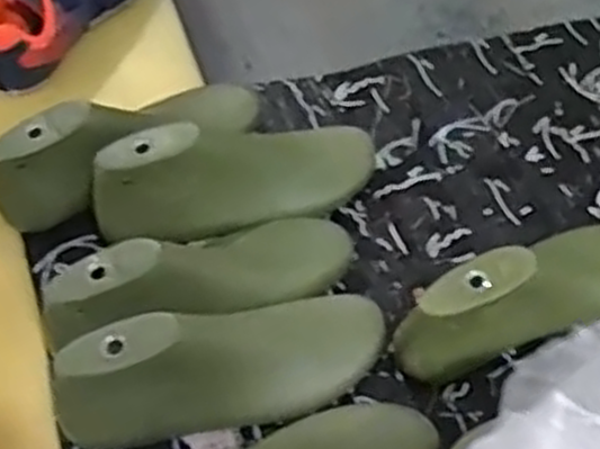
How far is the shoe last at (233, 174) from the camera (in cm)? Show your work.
Edge pixels: (93, 181), (367, 181)
Real span ≈ 21.0 cm
Span in pixels = 367 − 93 = 274 px
Focal length ≈ 900 px
Distance from the camera = focal length × real span ÷ span in pixels = 900 × 21.0 ÷ 274 = 69.0 cm
